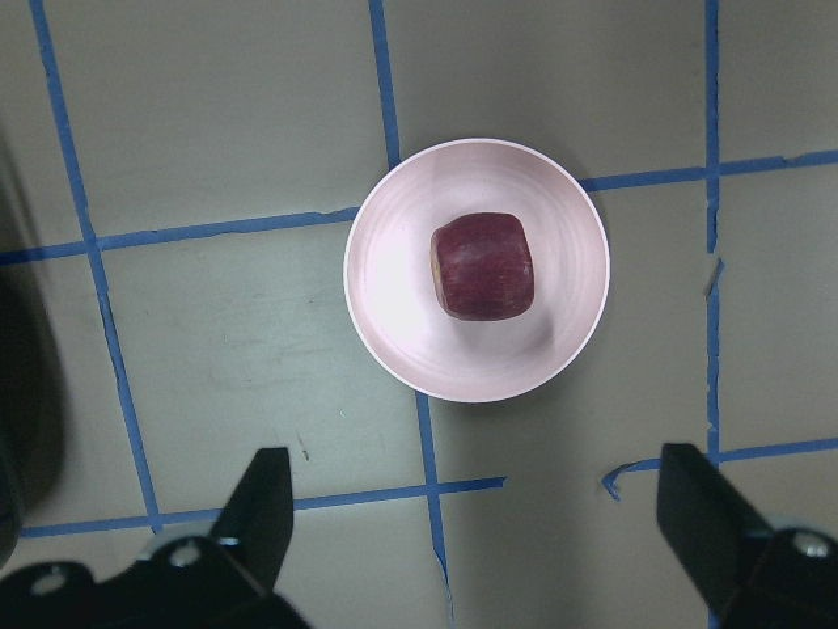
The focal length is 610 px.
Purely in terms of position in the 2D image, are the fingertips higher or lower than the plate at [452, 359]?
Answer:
lower
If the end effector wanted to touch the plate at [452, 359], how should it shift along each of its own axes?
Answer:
left by 0.1 cm, down by 6.3 cm, forward by 31.1 cm
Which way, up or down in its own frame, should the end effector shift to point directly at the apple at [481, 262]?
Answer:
up
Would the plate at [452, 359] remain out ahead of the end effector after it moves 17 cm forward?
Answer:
yes
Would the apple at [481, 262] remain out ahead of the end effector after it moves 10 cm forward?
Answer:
yes
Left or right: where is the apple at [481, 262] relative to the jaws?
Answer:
right
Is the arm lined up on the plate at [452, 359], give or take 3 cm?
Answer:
no
